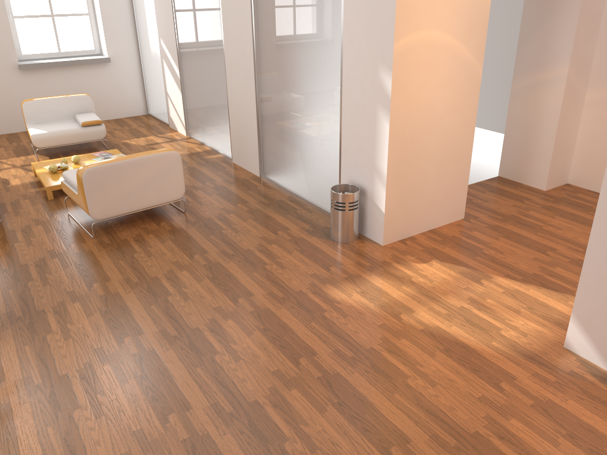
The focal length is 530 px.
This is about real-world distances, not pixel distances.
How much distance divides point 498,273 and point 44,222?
13.4 feet

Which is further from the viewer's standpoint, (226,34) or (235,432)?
(226,34)

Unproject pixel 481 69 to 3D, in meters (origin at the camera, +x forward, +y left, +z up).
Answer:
(4.36, -1.48, 1.31)

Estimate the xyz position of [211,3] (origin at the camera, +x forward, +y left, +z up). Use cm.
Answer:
(609, 107, 260)

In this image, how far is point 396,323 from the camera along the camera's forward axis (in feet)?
11.2

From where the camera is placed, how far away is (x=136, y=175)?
15.3 feet

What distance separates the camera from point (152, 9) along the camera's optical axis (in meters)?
7.75

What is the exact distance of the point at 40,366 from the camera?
10.1ft

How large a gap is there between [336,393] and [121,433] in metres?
1.12

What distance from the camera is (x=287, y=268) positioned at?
4.12m

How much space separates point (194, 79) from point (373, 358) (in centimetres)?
518

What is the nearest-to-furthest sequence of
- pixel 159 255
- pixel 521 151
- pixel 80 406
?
1. pixel 80 406
2. pixel 159 255
3. pixel 521 151

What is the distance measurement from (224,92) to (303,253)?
291cm

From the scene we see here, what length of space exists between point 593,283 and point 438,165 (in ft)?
6.00

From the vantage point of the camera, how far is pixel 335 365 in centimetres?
306

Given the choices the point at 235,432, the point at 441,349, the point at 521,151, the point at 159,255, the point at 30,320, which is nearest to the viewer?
the point at 235,432

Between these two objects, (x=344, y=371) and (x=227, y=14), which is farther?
(x=227, y=14)

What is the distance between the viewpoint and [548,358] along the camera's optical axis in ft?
10.1

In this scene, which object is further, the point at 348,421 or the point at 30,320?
the point at 30,320

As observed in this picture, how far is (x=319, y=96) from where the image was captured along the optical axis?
4.73 m

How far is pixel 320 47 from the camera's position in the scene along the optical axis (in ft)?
14.9

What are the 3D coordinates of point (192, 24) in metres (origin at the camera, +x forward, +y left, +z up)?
(6.67, 1.40, 2.58)

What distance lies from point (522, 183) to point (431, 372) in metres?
3.48
